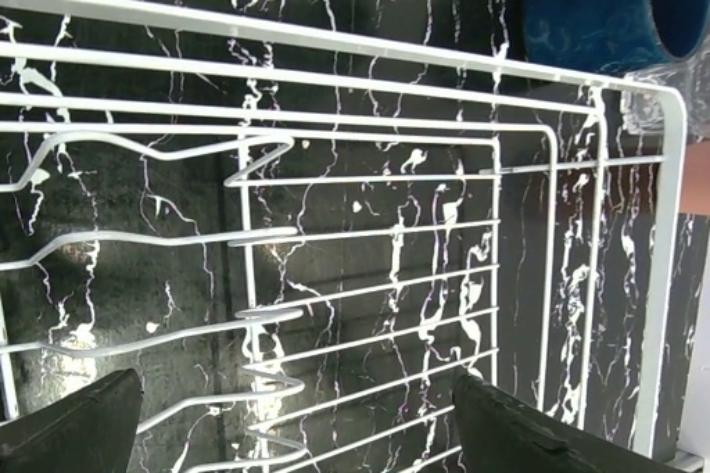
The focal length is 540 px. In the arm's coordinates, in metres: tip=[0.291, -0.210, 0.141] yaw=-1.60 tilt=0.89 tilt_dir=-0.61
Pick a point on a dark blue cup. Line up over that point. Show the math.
Dark blue cup: pixel (588, 24)
Going straight down, the gripper lands at: (145, 315)
Offset right in the picture ~ 0.265 m
Offset up in the picture ~ 0.171 m
Picture right, in the arm's axes = (cos(yaw), sin(yaw)) = (cos(-1.60), sin(-1.60)) = (-0.029, -1.000)
Picture up, in the arm's axes = (-sin(yaw), cos(yaw)) = (1.000, -0.029)
Move = offset right * picture right + offset up * picture up = 0.265 * (-0.029, -1.000) + 0.171 * (1.000, -0.029) = (0.163, -0.270) m
Goal = tip + move = (0.291, -0.210) + (0.163, -0.270) = (0.454, -0.480) m
Length of the move = sqrt(0.163**2 + (-0.270)**2) = 0.315 m
Lined up to begin with (within 0.02 m)? 0.315 >= 0.02, so no
